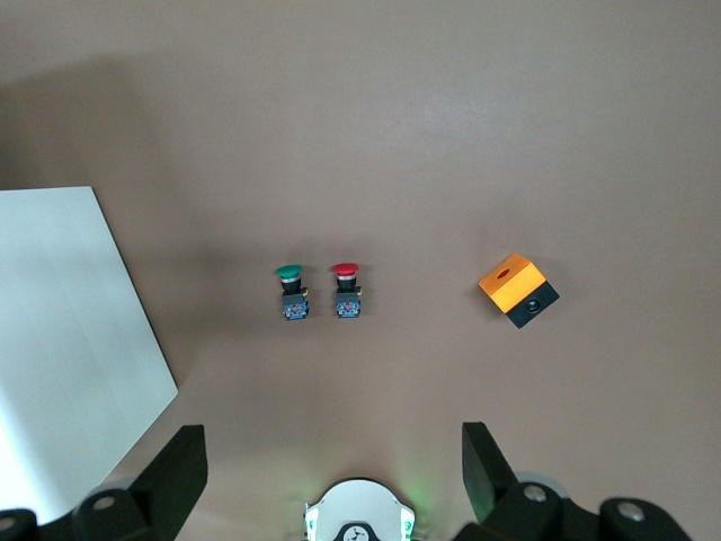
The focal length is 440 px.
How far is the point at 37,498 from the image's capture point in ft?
1.423

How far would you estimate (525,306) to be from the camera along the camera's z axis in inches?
23.37

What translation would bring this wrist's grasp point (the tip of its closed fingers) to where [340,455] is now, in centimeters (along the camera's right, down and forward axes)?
(-2.7, 25.4, 57.9)

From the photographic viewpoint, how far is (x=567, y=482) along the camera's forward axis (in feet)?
2.440

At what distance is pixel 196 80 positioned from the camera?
61.0 centimetres

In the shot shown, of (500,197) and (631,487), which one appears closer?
(500,197)

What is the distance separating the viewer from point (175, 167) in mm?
639

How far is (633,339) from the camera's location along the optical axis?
68.0cm

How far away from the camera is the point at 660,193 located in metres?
0.626

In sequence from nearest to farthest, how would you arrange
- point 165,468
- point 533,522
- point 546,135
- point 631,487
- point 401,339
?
point 533,522
point 165,468
point 546,135
point 401,339
point 631,487

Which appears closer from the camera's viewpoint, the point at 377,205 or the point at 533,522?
the point at 533,522

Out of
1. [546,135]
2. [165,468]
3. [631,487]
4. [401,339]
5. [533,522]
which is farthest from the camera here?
[631,487]

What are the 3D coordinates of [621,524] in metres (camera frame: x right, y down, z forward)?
(0.055, 0.053, 0.091)

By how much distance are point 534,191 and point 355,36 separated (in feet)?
1.090

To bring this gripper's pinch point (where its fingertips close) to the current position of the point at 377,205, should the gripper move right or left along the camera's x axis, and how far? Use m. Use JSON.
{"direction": "right", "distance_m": 0.033}

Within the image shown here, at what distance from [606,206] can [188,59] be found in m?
0.633

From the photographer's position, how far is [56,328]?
0.504 metres

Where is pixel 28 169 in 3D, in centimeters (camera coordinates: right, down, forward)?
(-49.8, -15.3, 64.3)

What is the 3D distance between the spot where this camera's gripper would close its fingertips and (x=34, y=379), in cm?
44.9

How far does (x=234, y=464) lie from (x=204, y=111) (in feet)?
1.906

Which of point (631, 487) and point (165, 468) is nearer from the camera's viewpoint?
point (165, 468)

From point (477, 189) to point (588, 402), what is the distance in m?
0.397

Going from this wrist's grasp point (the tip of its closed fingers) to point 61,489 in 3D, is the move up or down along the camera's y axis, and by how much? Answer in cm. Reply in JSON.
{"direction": "down", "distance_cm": 16.7}

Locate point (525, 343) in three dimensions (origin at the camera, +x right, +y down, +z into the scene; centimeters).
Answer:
(25.7, 11.2, 68.7)

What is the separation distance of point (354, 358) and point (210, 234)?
0.971 ft

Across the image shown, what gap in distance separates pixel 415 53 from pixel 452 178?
17.8 centimetres

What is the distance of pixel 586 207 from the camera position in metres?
0.635
